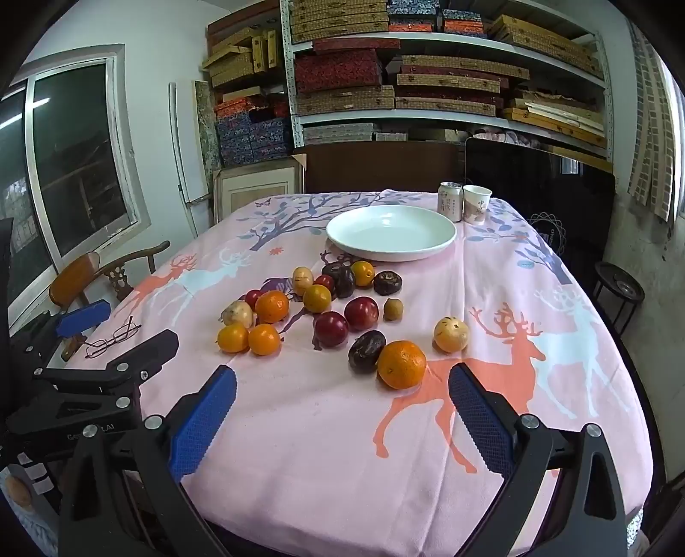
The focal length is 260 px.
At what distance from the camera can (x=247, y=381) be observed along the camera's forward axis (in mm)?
263

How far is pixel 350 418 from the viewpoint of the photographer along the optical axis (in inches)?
8.64

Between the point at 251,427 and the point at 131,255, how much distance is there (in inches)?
45.21

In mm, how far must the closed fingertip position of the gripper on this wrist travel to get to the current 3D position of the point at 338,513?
127

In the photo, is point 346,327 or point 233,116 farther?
point 233,116

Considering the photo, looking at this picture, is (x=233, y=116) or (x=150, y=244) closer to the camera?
(x=150, y=244)

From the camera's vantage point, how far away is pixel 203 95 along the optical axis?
117.9 cm

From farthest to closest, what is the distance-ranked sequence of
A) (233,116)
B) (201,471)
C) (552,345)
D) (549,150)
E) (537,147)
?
(233,116) > (537,147) > (549,150) > (552,345) > (201,471)

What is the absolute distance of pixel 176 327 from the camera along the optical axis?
33.8 centimetres

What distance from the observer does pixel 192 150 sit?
1275 mm

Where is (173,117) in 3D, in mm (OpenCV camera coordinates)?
(-1014, -1039, 1055)

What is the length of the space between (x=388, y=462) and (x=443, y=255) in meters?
0.374

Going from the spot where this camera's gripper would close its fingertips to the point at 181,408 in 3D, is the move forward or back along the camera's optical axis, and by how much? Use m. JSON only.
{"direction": "back", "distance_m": 0.060}

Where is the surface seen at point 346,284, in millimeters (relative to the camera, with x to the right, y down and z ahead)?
(3, -10, 361)

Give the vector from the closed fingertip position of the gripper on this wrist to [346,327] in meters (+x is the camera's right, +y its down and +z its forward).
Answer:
(0.002, 0.004, 0.168)

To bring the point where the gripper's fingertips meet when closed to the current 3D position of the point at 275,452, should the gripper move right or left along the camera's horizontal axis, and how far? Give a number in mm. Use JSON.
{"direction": "left", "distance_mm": 61}

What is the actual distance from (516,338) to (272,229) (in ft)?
1.867

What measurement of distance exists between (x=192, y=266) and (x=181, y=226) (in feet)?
3.838

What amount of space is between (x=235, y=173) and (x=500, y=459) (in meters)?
1.750

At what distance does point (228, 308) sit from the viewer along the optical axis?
0.319m

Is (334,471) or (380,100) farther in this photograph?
(380,100)

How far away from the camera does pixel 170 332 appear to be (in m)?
0.133

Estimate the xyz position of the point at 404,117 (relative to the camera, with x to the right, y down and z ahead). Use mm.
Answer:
(310, -899, 1117)

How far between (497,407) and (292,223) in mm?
639

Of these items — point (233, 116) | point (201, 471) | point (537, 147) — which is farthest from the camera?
point (233, 116)

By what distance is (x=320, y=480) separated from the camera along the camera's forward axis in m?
0.169

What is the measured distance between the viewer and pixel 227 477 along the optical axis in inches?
6.56
